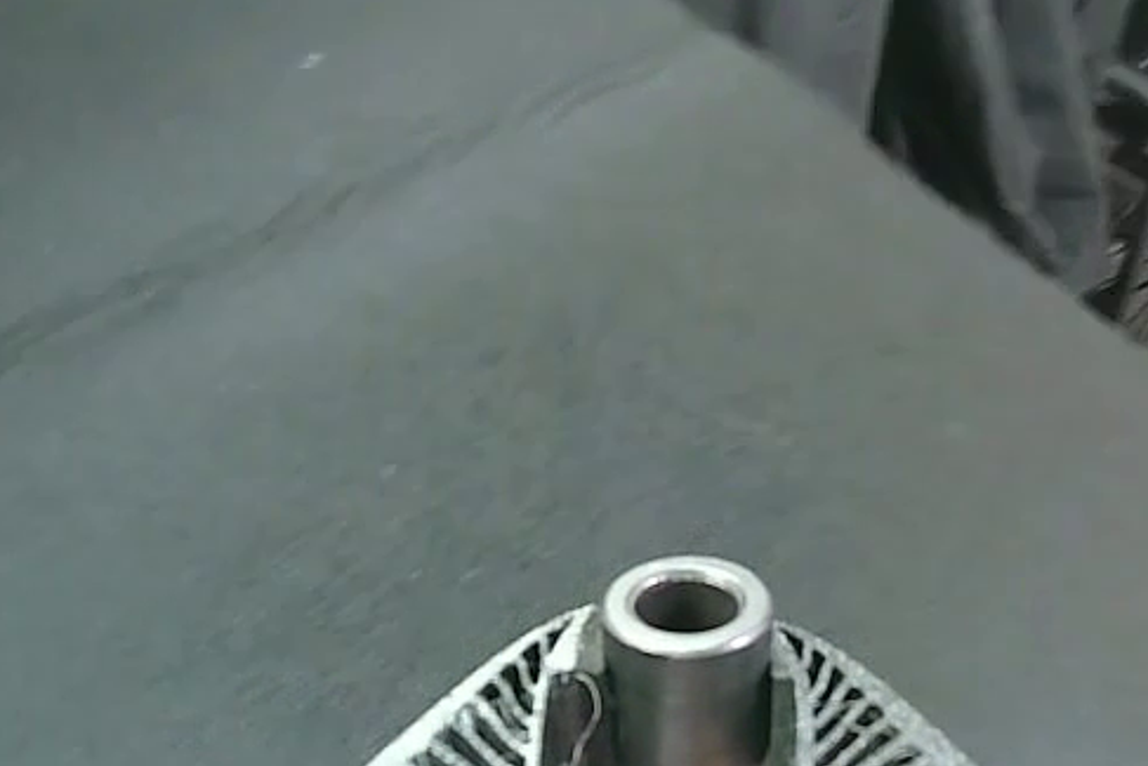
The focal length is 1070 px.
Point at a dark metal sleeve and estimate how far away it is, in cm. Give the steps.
Pixel: (684, 722)
Edge pixels: (599, 727), (769, 727)
Apparent size = 769 - 599 = 170 px
Real size ≈ 2.0 cm
Depth = focal length * real size / apparent size = 1070 * 2.0 / 170 = 12.6 cm
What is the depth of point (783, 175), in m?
0.420
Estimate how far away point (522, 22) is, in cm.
41.9
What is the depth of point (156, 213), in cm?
29.6
